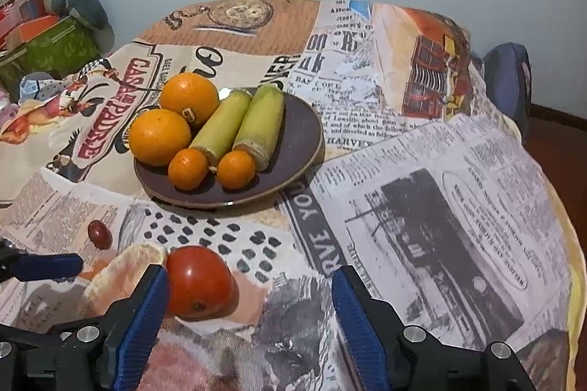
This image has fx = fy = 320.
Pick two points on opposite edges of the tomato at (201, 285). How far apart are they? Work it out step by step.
True span ≈ 4.8 cm
Edge pixels: (199, 246), (203, 318)
Apparent span = √((203 - 199)² + (318 - 246)²) = 72 px
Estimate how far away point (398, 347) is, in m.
0.070
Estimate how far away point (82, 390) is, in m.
0.054
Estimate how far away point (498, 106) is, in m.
0.969
